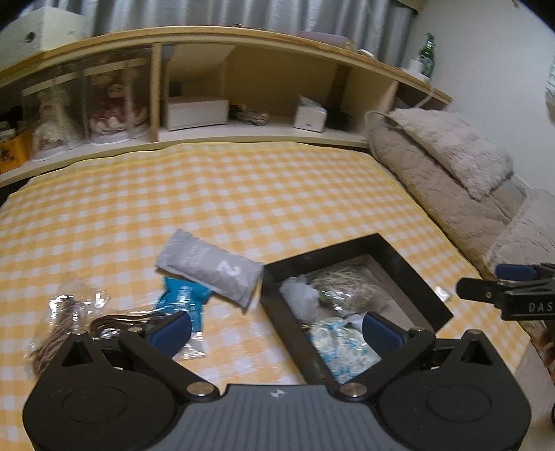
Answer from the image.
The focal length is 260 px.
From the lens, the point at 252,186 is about 0.512 m away.
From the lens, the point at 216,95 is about 0.650 m away.
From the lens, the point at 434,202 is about 0.561 m away.
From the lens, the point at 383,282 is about 0.392 m away.
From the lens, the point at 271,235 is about 0.426 m away.
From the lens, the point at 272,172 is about 0.560 m away.
